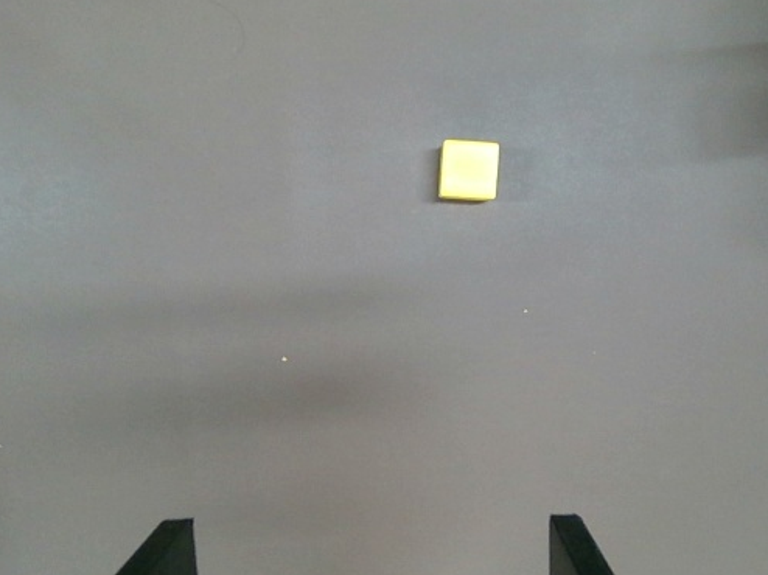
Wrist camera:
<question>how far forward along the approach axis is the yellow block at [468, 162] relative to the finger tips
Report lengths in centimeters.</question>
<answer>It's 38.3 centimeters.</answer>
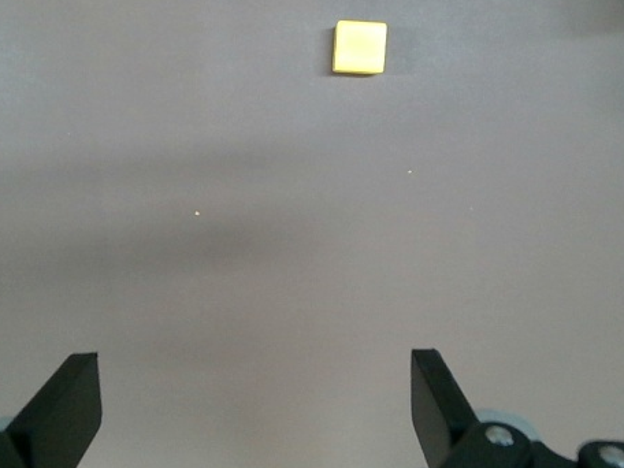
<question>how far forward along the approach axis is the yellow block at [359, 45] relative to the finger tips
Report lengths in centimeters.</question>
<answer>It's 38.1 centimeters.</answer>
